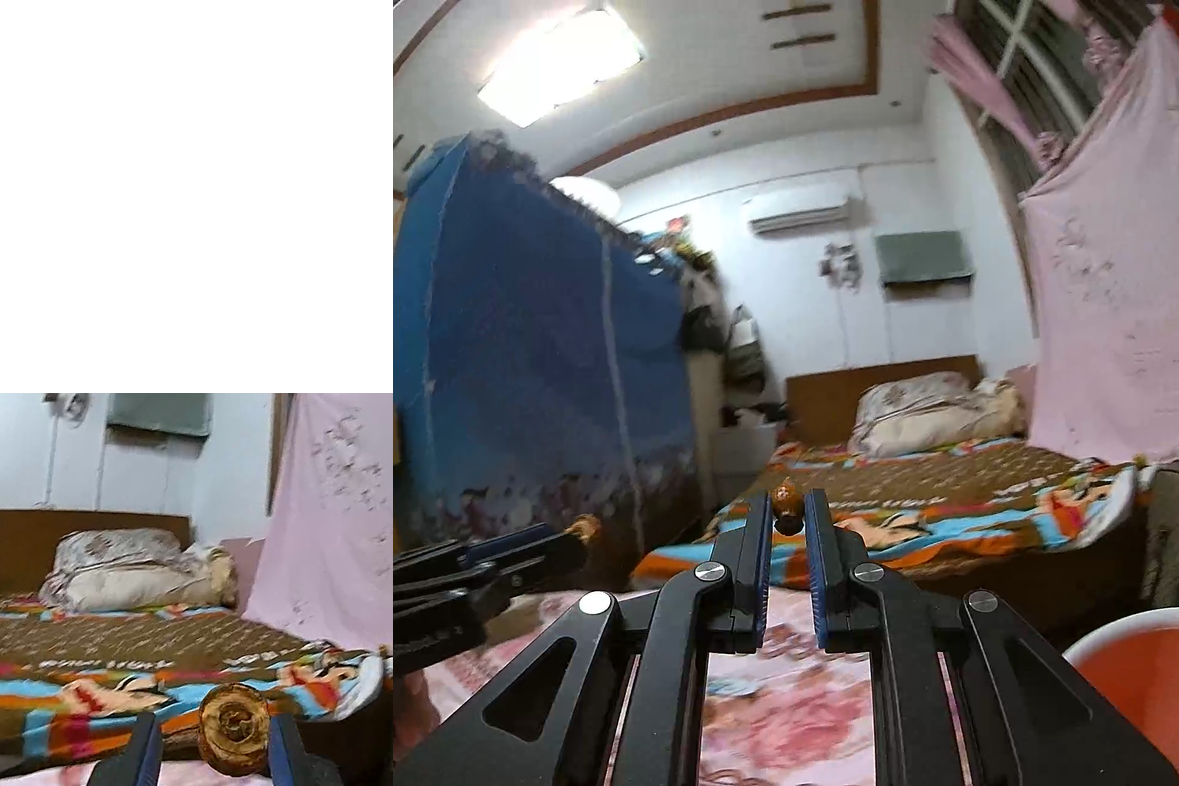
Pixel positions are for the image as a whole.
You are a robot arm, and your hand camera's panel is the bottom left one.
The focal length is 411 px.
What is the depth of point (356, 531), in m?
1.543
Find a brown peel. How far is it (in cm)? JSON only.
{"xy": [232, 737], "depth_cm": 12.3}
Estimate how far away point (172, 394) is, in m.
2.526
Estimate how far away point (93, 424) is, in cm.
241.7
